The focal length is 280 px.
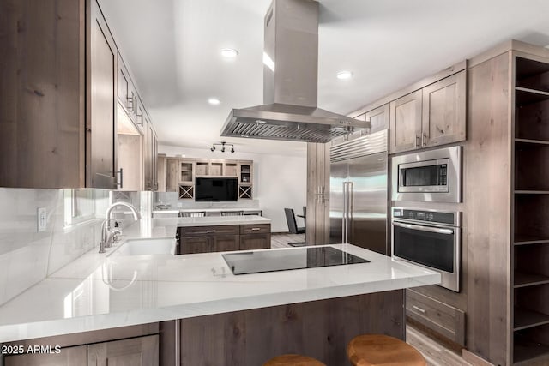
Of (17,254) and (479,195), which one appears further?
(479,195)

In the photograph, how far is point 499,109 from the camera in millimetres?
1993

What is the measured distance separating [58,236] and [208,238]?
91.6 inches

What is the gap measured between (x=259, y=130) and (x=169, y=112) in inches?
101

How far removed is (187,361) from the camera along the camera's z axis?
4.13 ft

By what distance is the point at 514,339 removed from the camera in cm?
226

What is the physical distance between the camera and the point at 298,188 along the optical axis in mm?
8523

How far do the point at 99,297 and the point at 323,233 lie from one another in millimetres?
3442

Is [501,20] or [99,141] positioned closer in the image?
[99,141]

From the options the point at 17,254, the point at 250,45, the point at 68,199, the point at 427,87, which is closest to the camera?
the point at 17,254

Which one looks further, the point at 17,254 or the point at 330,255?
the point at 330,255

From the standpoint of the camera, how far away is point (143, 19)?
172 cm

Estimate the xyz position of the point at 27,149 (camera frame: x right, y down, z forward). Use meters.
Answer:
(-0.89, -0.12, 1.01)

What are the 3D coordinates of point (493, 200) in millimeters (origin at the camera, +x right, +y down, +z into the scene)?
(1575, 123, 2020)

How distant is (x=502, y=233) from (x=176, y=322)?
216 centimetres

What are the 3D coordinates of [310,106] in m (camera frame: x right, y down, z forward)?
(0.22, -0.46, 1.70)

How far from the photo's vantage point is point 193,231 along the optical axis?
145 inches

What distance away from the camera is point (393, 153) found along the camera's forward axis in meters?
2.97

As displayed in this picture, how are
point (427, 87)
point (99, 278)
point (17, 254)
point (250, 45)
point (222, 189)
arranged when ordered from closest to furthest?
point (17, 254) → point (99, 278) → point (250, 45) → point (427, 87) → point (222, 189)

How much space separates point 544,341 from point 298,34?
2.89 metres

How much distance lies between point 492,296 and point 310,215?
2783 mm

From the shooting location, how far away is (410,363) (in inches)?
46.5

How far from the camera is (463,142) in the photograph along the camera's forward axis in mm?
2264
